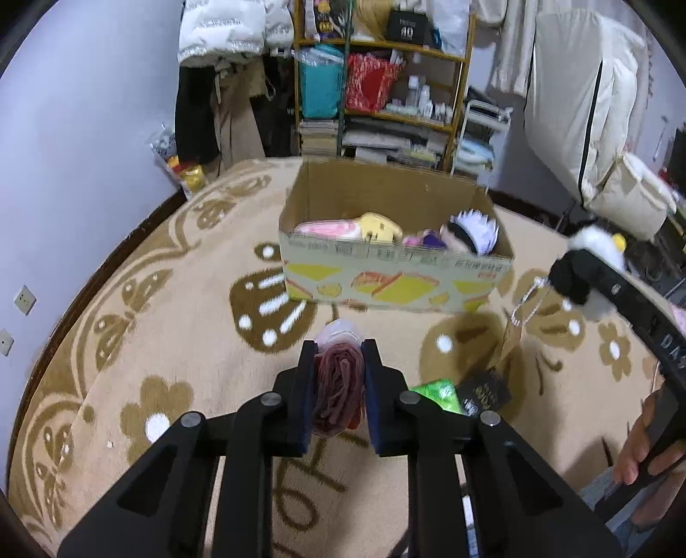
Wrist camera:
For the crowded yellow shelf seen at <386, 86> versus the pink roll-shaped plush seen at <330, 228>, closer to the camera is the pink roll-shaped plush.
For the yellow plush seen at <380, 225> versus the cardboard box seen at <399, 282>, closer to the camera is the cardboard box.
For point <532, 324> versus point <127, 193>, closer to the camera is point <532, 324>.
For point <486, 200> versus point <159, 144>, closer to the camera is point <486, 200>.
For the patterned beige carpet seen at <171, 308> versus point <139, 414>, closer to the camera is point <139, 414>.
